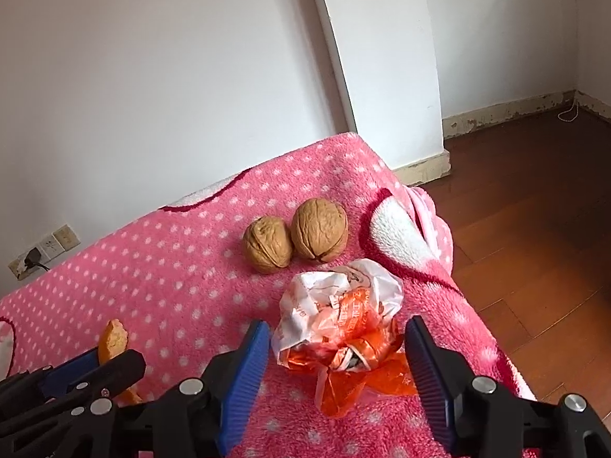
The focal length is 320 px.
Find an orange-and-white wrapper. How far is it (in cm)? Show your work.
Location: (336, 331)
Endpoints: (275, 355), (397, 326)
Size in pixels = √((397 − 275)² + (355 − 326)²) = 125 px
Physical size ≈ 4.6 cm
Distance from the camera = focal length × physical size ÷ size in pixels = 320 × 4.6 ÷ 125 = 11.8 cm
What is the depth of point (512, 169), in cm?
98.1
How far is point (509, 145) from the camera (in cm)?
108.3
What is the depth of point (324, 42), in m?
0.75
